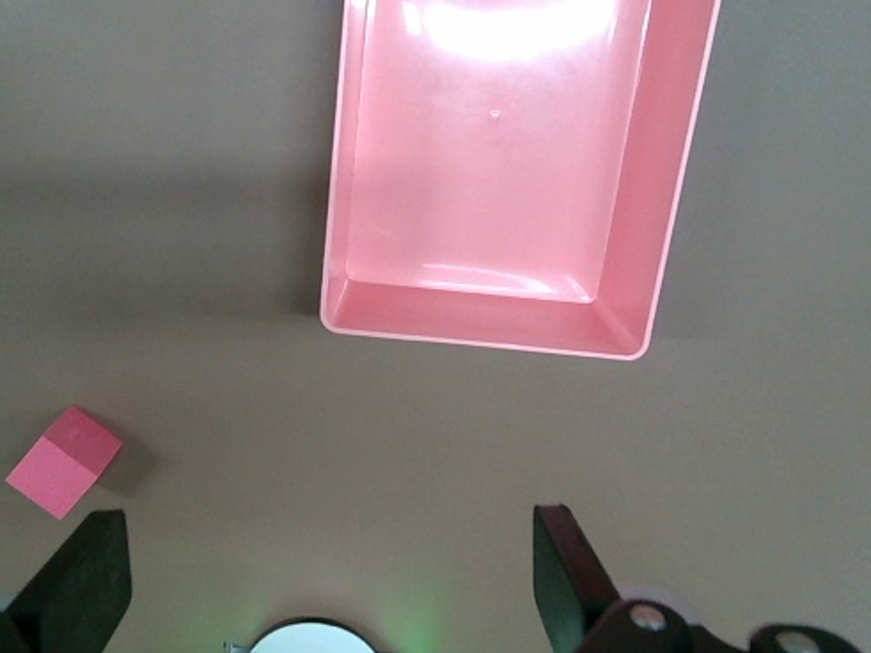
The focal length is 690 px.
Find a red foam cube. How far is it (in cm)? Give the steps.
Pixel: (71, 455)
Endpoints: (39, 439), (91, 484)
Apparent size = sqrt((91 - 39)**2 + (484 - 439)**2) = 69 px
Physical size ~ 6.0 cm
Distance = focal length * physical size / apparent size = 690 * 6.0 / 69 = 60.0 cm
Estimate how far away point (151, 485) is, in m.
0.657
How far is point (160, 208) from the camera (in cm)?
58.3
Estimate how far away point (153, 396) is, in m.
0.631
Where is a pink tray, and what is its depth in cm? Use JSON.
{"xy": [533, 2], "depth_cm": 52.8}
